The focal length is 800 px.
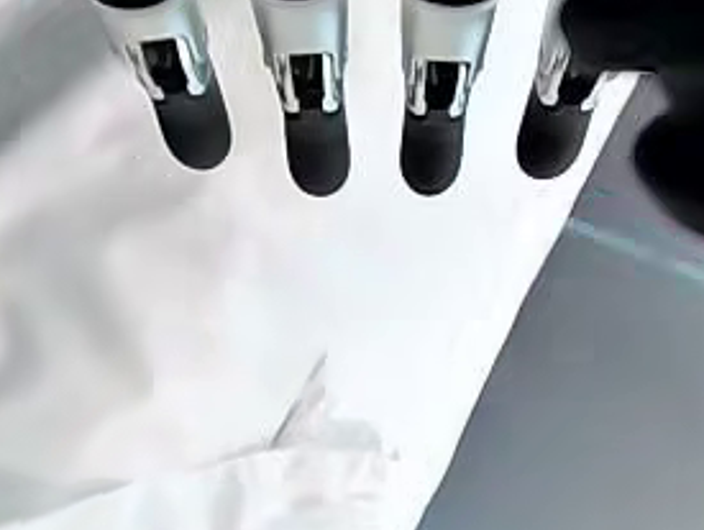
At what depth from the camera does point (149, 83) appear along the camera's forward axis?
0.146 metres

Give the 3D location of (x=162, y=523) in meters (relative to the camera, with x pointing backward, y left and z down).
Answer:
(-0.292, 0.070, 0.096)

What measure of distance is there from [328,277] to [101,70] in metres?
0.120

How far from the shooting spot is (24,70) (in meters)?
0.289

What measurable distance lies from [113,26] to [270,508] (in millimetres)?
242

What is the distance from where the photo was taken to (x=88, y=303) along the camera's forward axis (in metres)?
0.283

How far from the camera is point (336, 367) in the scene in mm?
347

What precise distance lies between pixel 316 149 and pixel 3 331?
151 mm

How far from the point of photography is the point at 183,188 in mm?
311

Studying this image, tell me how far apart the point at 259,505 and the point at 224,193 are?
0.128 meters

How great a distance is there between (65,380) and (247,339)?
0.238 feet

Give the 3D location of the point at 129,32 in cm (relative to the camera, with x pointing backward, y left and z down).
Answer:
(-12.9, 3.5, -3.6)

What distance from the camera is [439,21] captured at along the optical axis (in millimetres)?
136

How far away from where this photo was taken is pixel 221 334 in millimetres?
309

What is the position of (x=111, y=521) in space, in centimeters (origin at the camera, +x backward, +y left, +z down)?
(-27.4, 8.4, 8.9)

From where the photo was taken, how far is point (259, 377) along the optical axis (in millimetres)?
321

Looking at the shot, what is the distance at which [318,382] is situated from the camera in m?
0.342

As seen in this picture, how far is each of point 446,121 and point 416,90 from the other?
0.010m
